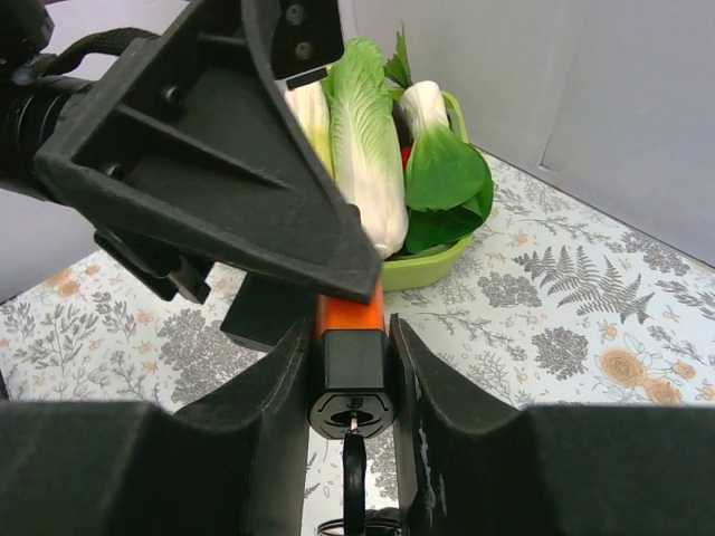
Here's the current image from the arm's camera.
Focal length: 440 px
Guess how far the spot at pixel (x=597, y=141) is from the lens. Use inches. Roughly 21.7 inches from the viewpoint.
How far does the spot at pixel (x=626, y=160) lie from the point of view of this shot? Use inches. Depth: 21.1 inches.
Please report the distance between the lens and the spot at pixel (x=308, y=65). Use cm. Close to 21.7 centimeters.
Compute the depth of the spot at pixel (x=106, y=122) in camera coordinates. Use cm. It's 10.9 centimeters away.
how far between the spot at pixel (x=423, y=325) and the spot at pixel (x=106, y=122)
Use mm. Roughly 427 millimeters.
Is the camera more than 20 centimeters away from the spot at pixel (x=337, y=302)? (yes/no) No.
